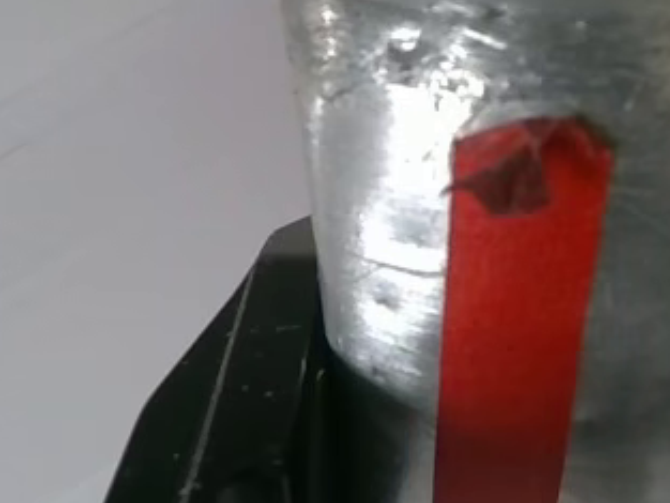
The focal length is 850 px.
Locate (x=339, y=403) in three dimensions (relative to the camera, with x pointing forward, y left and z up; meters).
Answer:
(0.072, -0.001, -0.013)

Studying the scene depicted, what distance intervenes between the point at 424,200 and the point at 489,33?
1.2 centimetres

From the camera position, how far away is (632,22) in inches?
1.99

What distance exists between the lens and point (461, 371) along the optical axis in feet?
0.199

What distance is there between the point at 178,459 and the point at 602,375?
31 millimetres

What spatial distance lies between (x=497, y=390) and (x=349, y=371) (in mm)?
13

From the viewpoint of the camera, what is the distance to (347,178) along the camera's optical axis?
61 millimetres

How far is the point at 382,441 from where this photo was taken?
0.068 m

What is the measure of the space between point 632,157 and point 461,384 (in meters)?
0.020

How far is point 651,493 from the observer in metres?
0.064

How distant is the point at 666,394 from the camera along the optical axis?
5.9cm

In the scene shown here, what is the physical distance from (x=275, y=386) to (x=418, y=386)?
11 mm

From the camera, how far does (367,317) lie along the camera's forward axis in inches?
2.53

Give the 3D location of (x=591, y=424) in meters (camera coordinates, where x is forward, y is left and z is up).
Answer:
(0.060, -0.019, -0.013)

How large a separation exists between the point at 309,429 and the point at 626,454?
24 mm

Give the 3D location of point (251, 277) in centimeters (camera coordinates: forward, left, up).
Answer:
(7.8, 0.7, -0.2)

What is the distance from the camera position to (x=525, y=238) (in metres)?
0.055

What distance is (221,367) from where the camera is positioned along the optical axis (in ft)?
0.229
